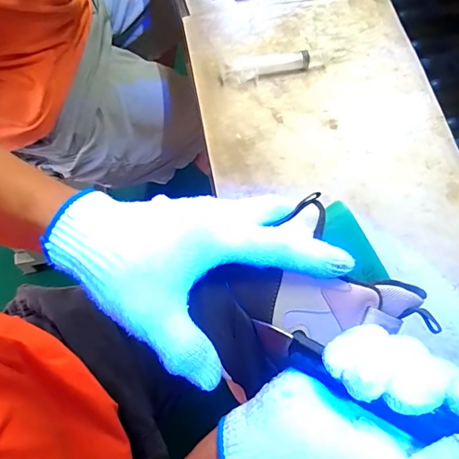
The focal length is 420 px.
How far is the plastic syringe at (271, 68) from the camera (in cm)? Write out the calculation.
Opposite edges: (219, 77), (321, 55)
Actual size ≈ 13.3 cm
Apparent size = √((321 - 219)² + (77 - 55)²) = 104 px
Distance from the camera = focal length · actual size / apparent size = 420 · 13.3 / 104 = 53.7 cm
